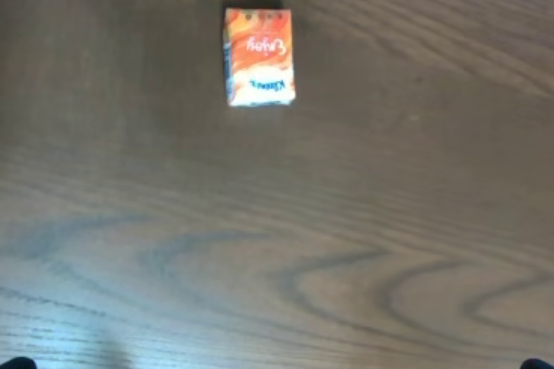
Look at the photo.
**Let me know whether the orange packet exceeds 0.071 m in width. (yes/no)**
No

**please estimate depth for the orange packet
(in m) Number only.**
0.389

